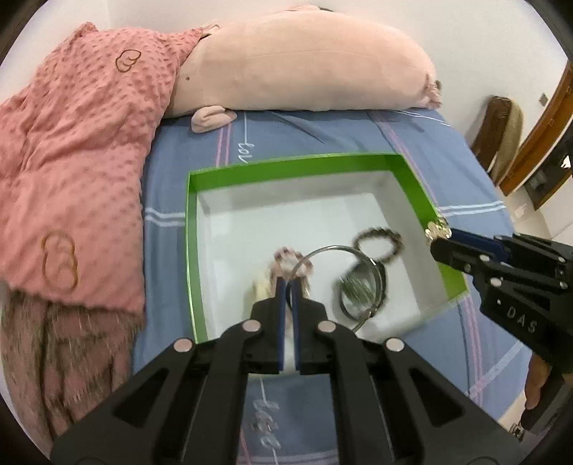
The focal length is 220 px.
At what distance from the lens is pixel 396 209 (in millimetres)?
291

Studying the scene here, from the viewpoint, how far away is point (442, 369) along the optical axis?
192mm

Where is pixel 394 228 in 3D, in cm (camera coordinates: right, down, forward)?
(15.3, 0.1, 28.5)

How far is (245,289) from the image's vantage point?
23.4cm

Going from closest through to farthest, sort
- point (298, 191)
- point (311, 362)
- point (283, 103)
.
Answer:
point (311, 362) → point (298, 191) → point (283, 103)

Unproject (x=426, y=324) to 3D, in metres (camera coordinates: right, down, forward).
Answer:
(0.183, 0.127, 0.224)

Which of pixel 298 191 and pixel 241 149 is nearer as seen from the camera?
pixel 298 191

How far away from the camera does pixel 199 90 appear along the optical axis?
318 millimetres

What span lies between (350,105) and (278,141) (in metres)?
0.182

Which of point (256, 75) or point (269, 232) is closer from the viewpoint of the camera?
point (269, 232)

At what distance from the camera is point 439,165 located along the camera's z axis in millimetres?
374

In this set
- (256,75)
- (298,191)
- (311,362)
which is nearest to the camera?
(311,362)

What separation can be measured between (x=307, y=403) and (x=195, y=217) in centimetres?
23.6

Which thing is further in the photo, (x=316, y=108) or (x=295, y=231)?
(x=316, y=108)

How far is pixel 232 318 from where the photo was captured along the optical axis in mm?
217

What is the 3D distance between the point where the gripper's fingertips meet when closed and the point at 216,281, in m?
0.133

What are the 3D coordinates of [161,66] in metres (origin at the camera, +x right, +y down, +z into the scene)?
(-0.216, -0.280, 0.257)

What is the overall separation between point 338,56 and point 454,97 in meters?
0.764

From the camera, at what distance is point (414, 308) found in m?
0.233

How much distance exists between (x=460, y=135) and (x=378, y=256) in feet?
1.823

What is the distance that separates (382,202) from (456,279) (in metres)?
0.158

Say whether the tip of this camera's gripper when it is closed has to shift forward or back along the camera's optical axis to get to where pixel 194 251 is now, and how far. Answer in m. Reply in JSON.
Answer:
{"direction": "forward", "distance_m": 0.063}

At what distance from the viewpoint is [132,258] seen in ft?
0.655

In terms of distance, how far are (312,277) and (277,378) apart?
121 mm

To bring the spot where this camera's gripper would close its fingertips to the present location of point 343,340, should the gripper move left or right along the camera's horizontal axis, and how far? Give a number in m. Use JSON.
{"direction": "right", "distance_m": 0.021}

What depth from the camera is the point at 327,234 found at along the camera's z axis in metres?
0.274

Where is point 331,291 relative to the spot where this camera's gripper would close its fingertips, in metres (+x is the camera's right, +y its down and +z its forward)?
(0.051, 0.038, 0.110)
